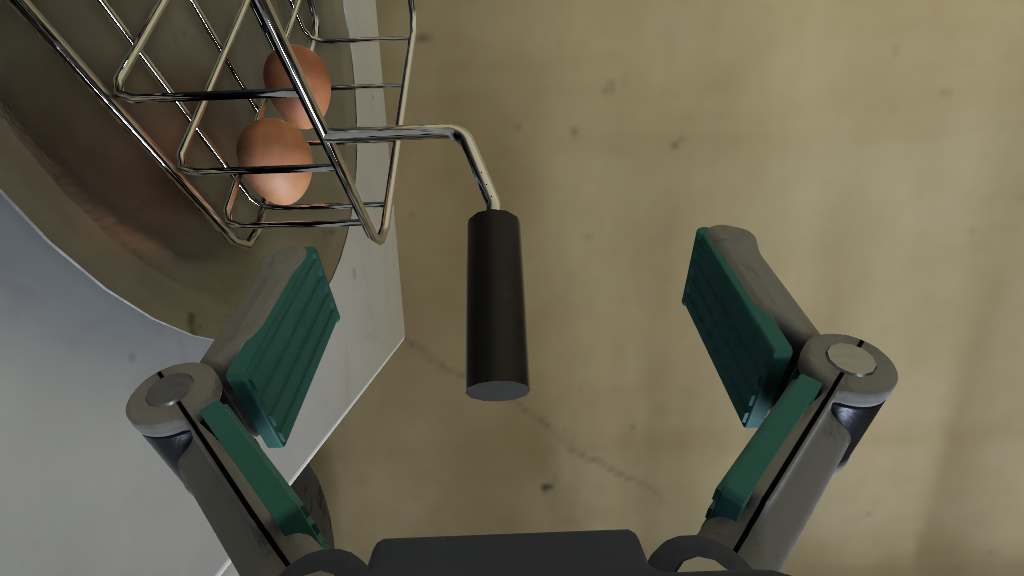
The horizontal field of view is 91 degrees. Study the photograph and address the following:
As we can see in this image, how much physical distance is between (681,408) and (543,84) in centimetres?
69.0

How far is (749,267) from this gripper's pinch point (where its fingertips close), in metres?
0.059

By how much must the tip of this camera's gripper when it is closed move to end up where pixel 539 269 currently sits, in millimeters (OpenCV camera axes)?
(55, -32, 847)

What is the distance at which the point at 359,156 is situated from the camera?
24.70 inches

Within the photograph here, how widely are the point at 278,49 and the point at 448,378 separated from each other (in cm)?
87.6

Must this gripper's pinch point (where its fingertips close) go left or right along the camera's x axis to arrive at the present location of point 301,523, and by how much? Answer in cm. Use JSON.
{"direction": "left", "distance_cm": 3.1}

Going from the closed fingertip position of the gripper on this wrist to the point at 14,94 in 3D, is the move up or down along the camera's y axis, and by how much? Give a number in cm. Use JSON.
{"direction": "up", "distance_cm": 6.9}

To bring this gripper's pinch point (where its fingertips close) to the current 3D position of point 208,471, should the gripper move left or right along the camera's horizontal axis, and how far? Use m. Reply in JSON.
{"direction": "left", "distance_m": 0.050}

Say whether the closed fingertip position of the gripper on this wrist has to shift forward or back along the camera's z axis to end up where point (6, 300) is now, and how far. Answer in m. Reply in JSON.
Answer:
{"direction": "forward", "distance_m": 0.052}

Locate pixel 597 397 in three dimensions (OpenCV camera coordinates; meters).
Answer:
(0.174, 0.223, 1.030)

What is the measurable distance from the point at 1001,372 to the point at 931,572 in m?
0.460

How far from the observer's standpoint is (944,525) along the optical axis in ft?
3.532

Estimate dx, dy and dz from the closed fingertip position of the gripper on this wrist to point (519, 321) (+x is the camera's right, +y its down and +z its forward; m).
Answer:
(0.004, 0.016, 0.039)

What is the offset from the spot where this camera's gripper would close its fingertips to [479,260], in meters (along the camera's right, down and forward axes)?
(-0.011, -0.006, 0.049)

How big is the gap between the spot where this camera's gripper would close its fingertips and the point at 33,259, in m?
0.198

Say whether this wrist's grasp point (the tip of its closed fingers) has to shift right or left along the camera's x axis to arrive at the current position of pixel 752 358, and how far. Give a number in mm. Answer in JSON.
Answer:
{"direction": "right", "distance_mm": 50}

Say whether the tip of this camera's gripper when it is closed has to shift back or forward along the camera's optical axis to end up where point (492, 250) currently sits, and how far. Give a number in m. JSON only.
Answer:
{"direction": "forward", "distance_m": 0.049}

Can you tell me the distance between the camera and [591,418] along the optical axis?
3.406 feet

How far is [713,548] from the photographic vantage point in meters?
0.066

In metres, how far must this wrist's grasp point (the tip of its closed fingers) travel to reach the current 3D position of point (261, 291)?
0.060
